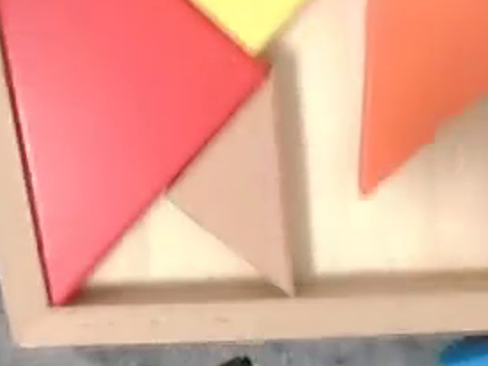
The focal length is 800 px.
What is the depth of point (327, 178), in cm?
17.1
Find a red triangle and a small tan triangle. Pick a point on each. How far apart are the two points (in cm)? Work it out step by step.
Red triangle: pixel (125, 79), depth ≈ 15.8 cm
Small tan triangle: pixel (231, 190), depth ≈ 17.1 cm
Gap in the image plane ≈ 2.9 cm
Depth gap = 17.1 - 15.8 = 1.3 cm
Distance = √(gap in the image plane² + depth gap²) = √(2.9² + 1.3²) = 3.2 cm
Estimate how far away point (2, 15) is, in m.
0.155
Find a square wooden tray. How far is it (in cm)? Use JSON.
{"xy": [464, 244], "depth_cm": 17.7}
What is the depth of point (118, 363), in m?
0.193
